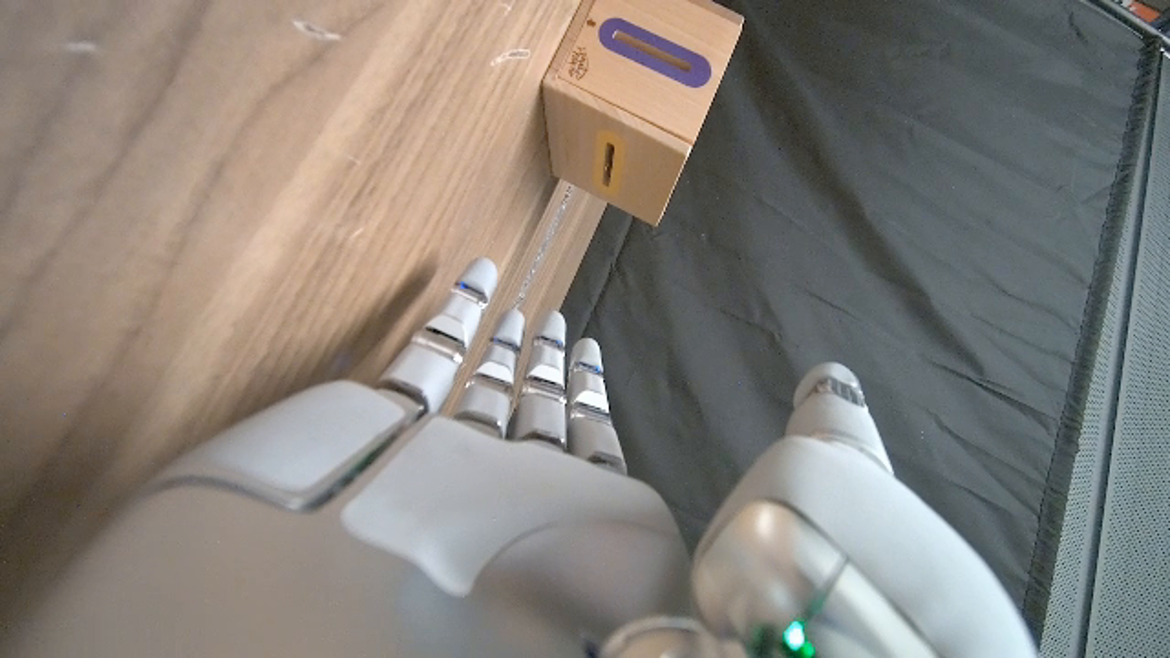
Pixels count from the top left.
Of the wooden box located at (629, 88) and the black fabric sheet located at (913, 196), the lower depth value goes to the wooden box.
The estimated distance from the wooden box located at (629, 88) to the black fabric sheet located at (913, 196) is 75.7 centimeters.
